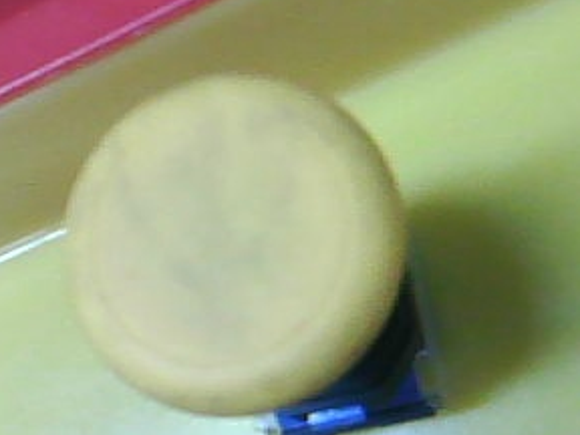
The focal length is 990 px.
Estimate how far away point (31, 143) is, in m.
0.177
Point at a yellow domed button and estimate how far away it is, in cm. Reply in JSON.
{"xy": [240, 222], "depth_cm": 10.5}
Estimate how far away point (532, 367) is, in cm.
17.3
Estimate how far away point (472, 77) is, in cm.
18.4
